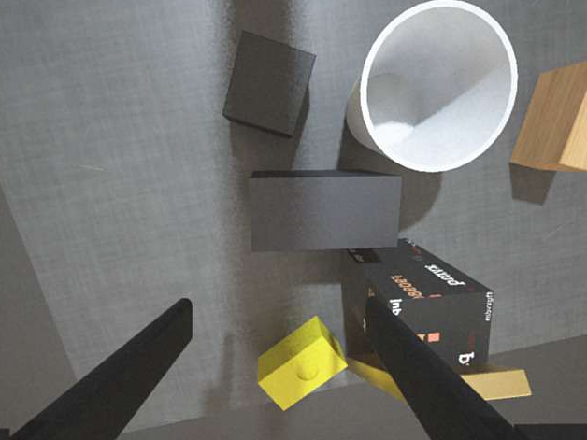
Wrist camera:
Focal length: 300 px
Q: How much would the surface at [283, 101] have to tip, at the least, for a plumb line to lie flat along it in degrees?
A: Approx. 90 degrees.
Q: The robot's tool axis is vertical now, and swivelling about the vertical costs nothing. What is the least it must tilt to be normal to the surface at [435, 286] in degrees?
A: Approx. 90 degrees.
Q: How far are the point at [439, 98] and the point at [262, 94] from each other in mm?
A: Approx. 126 mm.
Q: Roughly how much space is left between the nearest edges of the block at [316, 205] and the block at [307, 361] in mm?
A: Approx. 86 mm.
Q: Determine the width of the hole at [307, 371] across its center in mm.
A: Approx. 18 mm.
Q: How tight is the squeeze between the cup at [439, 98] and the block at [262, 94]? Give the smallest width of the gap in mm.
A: Approx. 29 mm.
